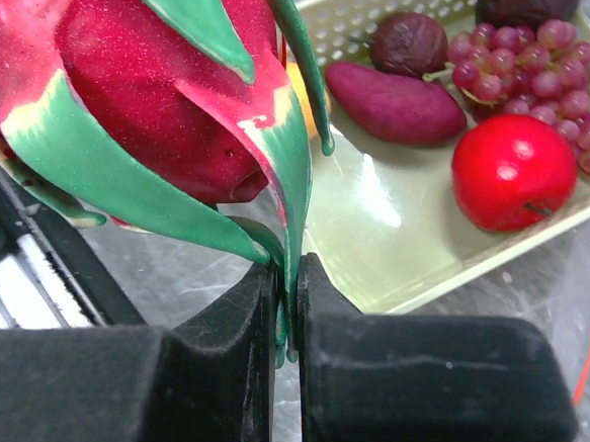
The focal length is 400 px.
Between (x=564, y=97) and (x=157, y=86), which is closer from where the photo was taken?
(x=157, y=86)

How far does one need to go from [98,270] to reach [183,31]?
0.270 m

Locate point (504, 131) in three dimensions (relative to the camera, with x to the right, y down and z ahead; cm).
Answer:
(13.8, -5.8, 25.4)

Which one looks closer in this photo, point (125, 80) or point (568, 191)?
point (125, 80)

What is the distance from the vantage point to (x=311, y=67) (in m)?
0.129

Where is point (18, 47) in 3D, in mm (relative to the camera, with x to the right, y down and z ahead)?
(-59, -37, 85)

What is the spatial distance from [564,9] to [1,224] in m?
0.449

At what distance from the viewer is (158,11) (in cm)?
8.3

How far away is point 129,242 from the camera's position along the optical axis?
0.312m

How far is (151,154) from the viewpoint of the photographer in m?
0.102

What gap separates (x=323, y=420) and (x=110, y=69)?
0.291 feet

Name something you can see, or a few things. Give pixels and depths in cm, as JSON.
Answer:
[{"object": "red apple", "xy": [510, 172], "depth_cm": 24.4}, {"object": "pale green tray", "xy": [383, 225], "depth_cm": 30.4}, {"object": "purple sweet potato", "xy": [393, 104], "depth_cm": 28.4}]

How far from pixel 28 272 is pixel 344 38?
0.975 feet

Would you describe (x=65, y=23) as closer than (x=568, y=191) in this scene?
Yes

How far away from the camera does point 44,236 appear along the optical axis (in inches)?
12.41

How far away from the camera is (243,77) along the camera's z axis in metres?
0.093

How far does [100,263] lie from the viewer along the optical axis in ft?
1.022

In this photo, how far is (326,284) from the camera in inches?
4.25
